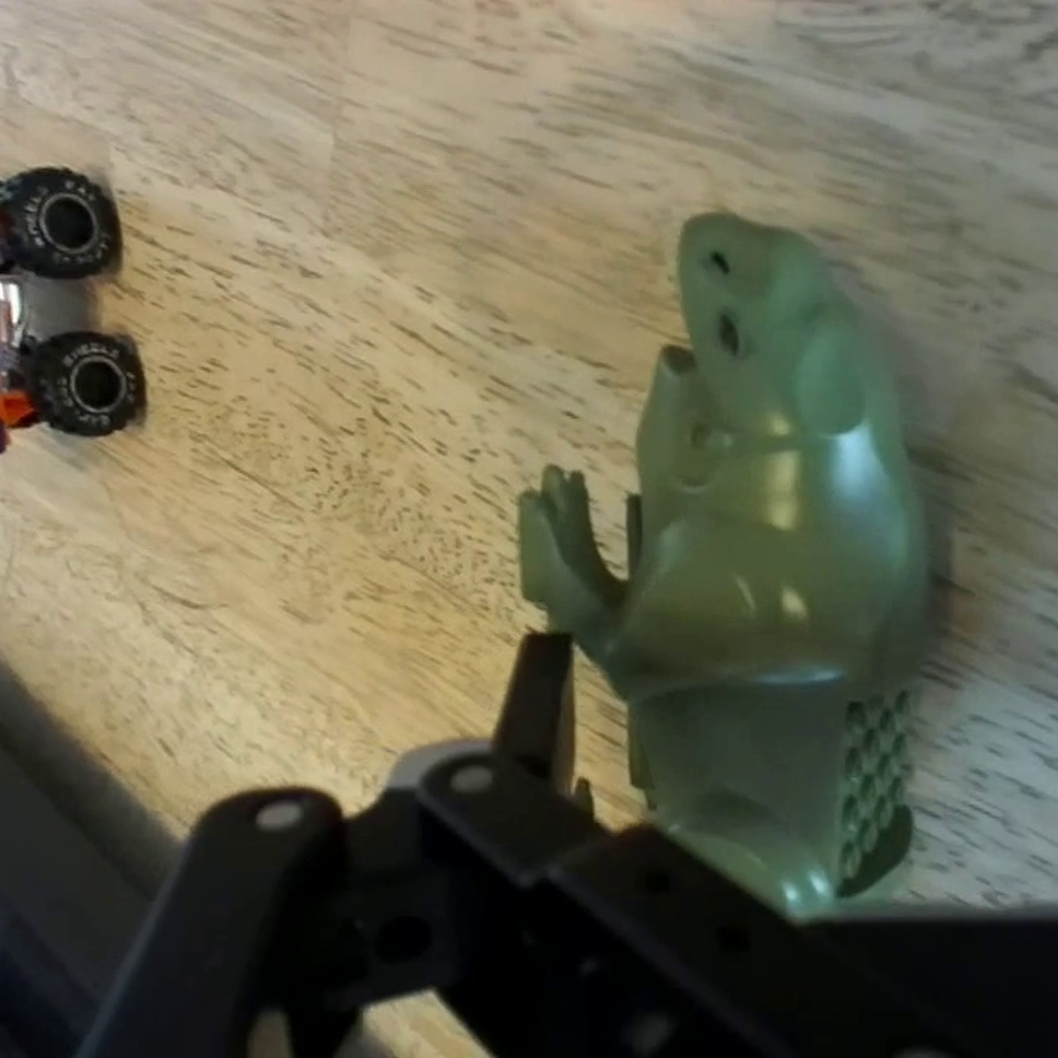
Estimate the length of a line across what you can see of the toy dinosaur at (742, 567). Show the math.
True size ≈ 5.9 cm
Edge pixels: (549, 616), (931, 521)
Size in the image = √((931 − 549)² + (616 − 521)²) = 394 px
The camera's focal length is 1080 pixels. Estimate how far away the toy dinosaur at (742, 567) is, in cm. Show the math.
Distance = focal length × true size ÷ size in the image = 1080 × 5.9 ÷ 394 = 16.2 cm
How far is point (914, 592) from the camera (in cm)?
15.9
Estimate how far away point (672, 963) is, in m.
0.082
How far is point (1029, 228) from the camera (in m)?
0.161
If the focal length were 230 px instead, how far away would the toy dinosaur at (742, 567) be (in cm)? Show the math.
Distance = focal length × true size ÷ size in the image = 230 × 5.9 ÷ 394 = 3.4 cm
